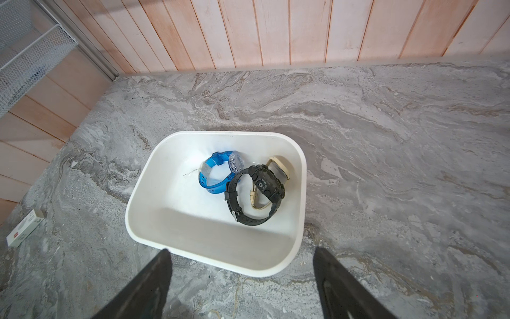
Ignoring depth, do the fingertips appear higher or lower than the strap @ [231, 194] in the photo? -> Lower
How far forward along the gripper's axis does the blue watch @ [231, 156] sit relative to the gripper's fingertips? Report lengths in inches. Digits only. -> 7.6
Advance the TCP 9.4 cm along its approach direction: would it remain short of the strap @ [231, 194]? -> Yes
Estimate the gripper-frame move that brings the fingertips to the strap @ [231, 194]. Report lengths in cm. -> 2.1 to the left, 7.3 down, 14.7 forward
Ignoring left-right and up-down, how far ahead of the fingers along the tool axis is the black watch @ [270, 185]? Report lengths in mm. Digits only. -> 121
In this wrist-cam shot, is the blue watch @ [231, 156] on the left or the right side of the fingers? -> left
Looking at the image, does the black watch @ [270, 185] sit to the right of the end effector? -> Yes
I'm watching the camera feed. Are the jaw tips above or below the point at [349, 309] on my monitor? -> Above
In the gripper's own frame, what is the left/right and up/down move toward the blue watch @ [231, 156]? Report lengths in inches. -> 0.9 to the left, 1.5 down
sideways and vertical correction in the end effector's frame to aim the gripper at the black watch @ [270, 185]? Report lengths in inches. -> 1.2 to the right, 1.6 down
